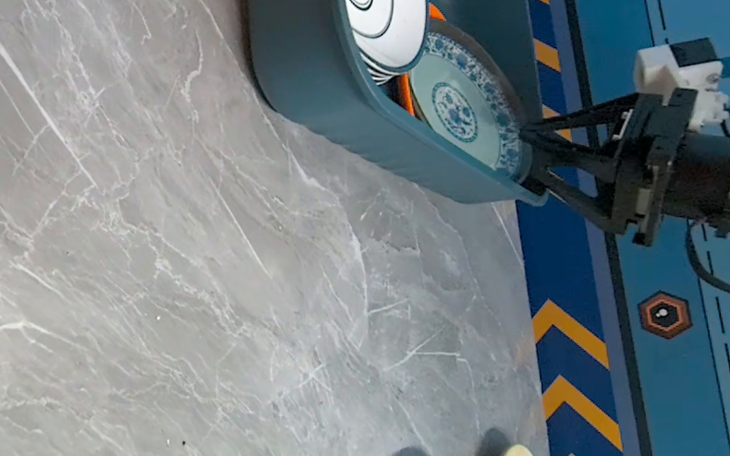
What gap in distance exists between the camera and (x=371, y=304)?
1.502 ft

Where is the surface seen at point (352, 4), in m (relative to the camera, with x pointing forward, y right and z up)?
(0.437, -0.012, 0.140)

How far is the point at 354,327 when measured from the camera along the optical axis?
43.3 centimetres

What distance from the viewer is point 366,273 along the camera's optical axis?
1.503 feet

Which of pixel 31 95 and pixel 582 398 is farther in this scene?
pixel 582 398

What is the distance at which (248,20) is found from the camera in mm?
376

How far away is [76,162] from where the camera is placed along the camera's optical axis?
242 mm

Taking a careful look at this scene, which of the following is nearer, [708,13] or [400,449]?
[400,449]

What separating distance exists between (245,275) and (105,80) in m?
0.12

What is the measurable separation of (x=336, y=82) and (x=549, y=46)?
1.990 feet

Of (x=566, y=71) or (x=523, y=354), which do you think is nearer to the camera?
(x=523, y=354)

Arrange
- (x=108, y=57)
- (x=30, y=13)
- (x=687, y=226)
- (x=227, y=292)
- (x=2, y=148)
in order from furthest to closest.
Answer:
(x=687, y=226) → (x=227, y=292) → (x=108, y=57) → (x=30, y=13) → (x=2, y=148)

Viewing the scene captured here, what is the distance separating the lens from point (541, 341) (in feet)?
2.80

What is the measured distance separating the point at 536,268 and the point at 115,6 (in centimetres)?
67.9

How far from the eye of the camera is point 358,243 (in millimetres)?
454

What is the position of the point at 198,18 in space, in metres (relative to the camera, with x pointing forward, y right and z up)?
(0.332, -0.090, 0.108)

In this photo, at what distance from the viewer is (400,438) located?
1.525 feet

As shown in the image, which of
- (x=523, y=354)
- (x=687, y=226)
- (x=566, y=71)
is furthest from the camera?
(x=566, y=71)

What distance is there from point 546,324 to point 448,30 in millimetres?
401

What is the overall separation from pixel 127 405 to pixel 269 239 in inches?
5.36

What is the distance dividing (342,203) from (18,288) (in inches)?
10.28

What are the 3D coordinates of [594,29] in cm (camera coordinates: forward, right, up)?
(86.5, 25.0, 22.0)

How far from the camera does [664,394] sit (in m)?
0.80
